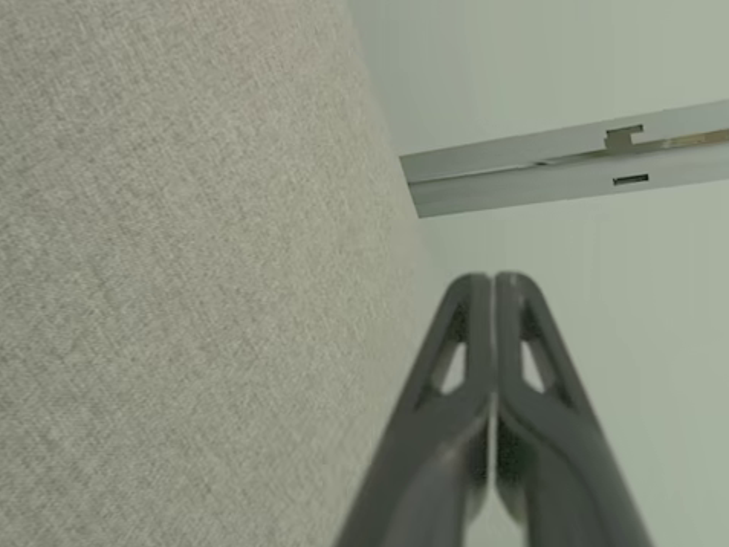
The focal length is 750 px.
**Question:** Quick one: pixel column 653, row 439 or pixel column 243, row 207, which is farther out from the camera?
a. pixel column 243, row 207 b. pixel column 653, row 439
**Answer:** b

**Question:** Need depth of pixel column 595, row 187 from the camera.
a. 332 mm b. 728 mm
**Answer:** b

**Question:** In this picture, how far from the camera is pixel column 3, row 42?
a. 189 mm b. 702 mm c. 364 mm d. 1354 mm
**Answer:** a

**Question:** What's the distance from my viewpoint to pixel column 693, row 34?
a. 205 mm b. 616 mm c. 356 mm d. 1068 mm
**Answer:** b

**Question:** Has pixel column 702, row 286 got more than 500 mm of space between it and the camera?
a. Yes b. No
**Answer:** a

